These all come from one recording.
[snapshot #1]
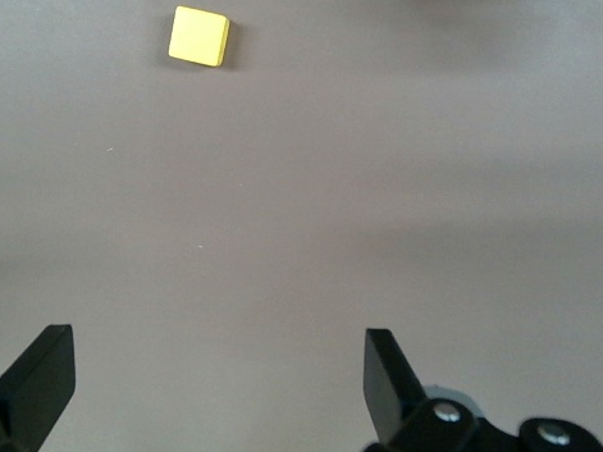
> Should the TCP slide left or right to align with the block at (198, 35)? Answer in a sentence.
I'm going with left.
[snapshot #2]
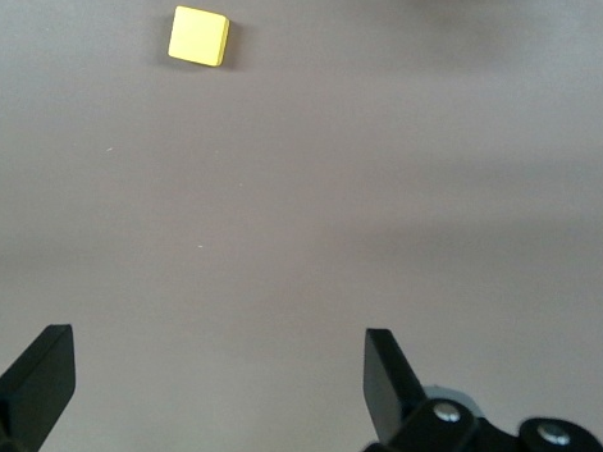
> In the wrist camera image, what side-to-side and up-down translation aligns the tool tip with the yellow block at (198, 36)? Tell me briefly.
Just 43 mm left and 143 mm up.
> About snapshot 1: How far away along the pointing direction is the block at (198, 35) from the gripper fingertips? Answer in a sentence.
I'd say 343 mm.
